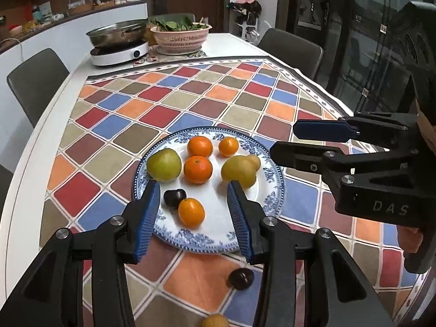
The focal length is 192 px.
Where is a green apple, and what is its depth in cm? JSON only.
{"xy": [164, 165], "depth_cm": 24.6}
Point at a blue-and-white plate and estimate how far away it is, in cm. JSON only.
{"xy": [274, 199], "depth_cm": 23.3}
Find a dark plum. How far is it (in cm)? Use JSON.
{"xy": [241, 279], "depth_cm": 15.3}
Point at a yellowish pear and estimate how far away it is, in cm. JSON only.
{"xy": [239, 171], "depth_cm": 23.4}
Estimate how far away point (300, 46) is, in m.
0.656
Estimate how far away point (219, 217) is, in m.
0.228
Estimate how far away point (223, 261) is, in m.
0.186
